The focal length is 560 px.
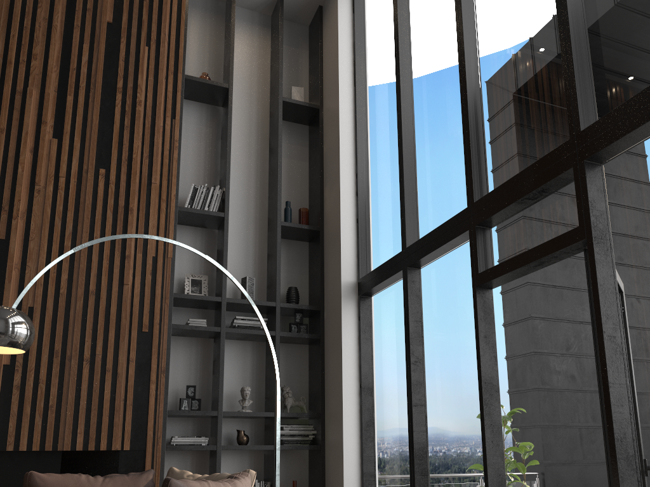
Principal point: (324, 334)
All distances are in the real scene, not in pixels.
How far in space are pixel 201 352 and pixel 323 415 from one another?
4.21 feet

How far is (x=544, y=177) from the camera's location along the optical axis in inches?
115

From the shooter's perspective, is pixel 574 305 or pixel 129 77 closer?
pixel 129 77

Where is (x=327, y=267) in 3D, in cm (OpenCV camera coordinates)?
(3, -64, 536)

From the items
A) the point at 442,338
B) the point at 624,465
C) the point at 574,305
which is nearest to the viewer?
the point at 624,465

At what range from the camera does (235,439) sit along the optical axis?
515 cm

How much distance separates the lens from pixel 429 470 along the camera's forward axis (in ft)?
12.9

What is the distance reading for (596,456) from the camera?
646 centimetres

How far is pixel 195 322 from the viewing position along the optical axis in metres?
4.92

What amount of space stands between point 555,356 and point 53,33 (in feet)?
19.8

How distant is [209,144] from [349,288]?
213 centimetres

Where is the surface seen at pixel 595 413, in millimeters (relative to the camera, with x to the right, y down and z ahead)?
(3202, 940, 6586)

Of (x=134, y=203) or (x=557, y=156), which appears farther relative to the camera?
(x=134, y=203)

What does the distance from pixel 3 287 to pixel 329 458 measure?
300 centimetres

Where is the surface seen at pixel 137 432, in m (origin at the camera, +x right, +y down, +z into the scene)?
(-1.49, 0.78, 4.40)

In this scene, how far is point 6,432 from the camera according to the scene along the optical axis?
4077mm

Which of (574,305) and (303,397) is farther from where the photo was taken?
(574,305)

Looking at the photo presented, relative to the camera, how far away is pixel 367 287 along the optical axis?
4.88 metres

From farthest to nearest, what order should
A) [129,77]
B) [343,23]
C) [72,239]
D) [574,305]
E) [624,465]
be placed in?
[574,305] > [343,23] > [129,77] > [72,239] > [624,465]

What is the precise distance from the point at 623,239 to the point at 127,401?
3593 millimetres

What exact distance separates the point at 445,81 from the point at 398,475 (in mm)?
3002

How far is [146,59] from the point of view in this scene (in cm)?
503

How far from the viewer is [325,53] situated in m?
5.87
